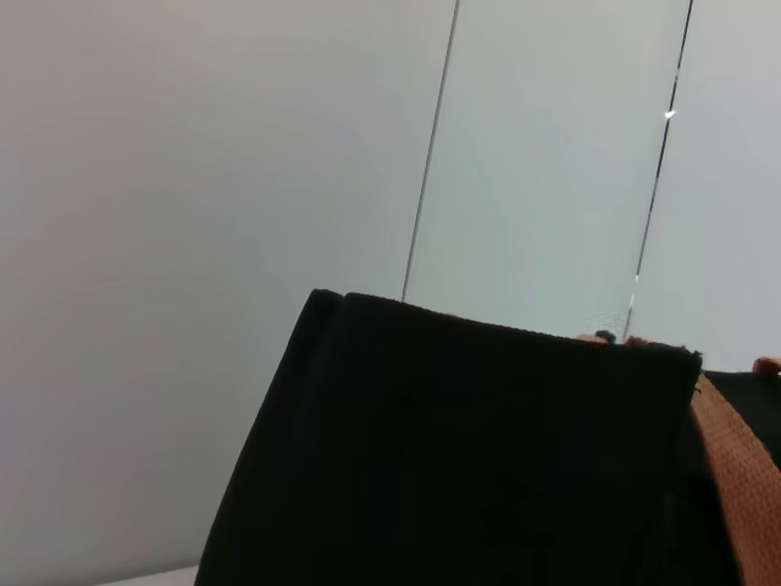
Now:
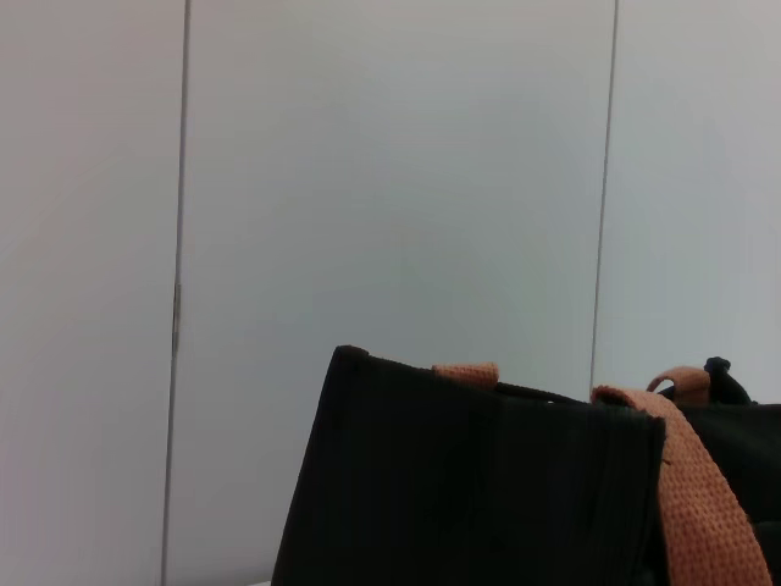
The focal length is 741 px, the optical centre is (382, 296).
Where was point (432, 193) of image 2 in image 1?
[206, 93]
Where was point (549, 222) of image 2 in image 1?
[362, 168]
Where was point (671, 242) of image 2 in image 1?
[498, 220]
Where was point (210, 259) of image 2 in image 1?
out of view
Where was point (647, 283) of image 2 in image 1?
[466, 263]
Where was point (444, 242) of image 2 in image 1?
[218, 165]
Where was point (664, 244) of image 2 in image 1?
[490, 221]
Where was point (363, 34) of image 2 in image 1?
out of view
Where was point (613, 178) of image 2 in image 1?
[443, 131]
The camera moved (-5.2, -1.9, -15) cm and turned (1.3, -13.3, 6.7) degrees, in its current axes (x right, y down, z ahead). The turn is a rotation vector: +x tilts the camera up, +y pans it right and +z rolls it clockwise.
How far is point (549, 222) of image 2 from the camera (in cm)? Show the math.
Match in image 1: (362, 168)
Lens distortion: small
With the camera's turn undone = (362, 168) rotated by (-1.3, 13.3, -6.7) degrees = (521, 176)
Disparity in y = 176 − 222 = -46 px
Pixels from centre = 176 − 296 = -120 px
Depth = (focal length × move down − pixels from centre × move ahead) / disparity = (741 × (-1.9) − (-120) × (-15)) / (-46) = (-1407.9 − 1800) / (-46) = -3207.9 / (-46) = 69.7 cm
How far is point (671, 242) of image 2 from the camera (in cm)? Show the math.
Match in image 1: (498, 220)
Lens distortion: small
With the camera's turn undone = (498, 220) rotated by (-1.3, 13.3, -6.7) degrees = (674, 208)
Disparity in y = 208 − 242 = -34 px
Pixels from centre = 208 − 296 = -88 px
Depth = (focal length × move down − pixels from centre × move ahead) / disparity = (741 × (-1.9) − (-88) × (-15)) / (-34) = (-1407.9 − 1320) / (-34) = -2727.9 / (-34) = 80.2 cm
